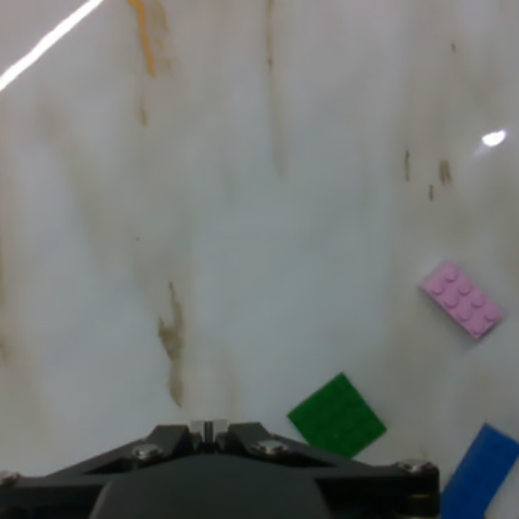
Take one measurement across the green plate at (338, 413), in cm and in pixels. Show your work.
Real span ≈ 3.2 cm
Opposite edges: (314, 393), (359, 450)
Span in the image = √((359 − 314)² + (450 − 393)²) = 73 px
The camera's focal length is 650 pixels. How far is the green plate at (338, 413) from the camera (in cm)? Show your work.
Distance from the camera = focal length × real span / span in the image = 650 × 3.2 / 73 = 28.5 cm
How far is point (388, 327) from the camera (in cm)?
29.5
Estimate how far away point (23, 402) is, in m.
0.302
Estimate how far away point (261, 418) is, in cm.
29.7
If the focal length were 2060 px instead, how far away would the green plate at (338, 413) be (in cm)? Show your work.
Distance from the camera = focal length × real span / span in the image = 2060 × 3.2 / 73 = 90.3 cm
